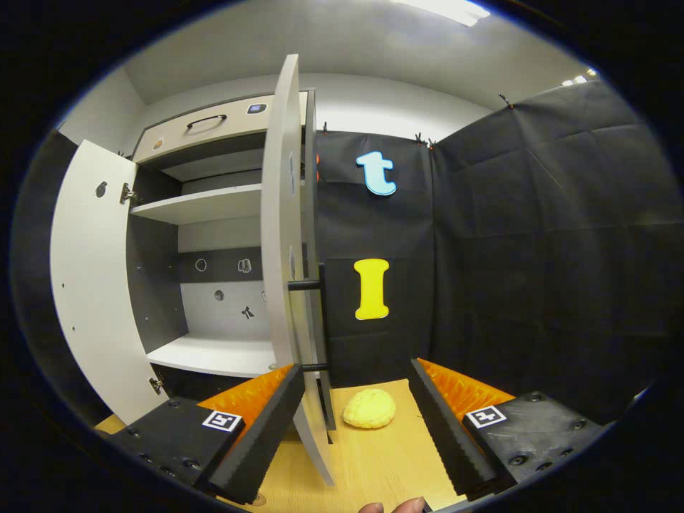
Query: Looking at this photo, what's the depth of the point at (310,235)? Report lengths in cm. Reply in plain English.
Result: 41.2 centimeters or so.
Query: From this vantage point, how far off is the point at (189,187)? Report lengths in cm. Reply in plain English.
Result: 67.0 centimeters from the camera.
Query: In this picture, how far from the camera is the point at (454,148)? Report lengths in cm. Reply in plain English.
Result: The depth is 100.8 centimeters.
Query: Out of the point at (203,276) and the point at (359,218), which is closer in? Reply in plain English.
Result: the point at (203,276)
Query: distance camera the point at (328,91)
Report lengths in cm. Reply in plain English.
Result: The depth is 131.1 centimeters.
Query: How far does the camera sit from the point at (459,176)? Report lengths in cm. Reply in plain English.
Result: Around 98.1 centimeters.
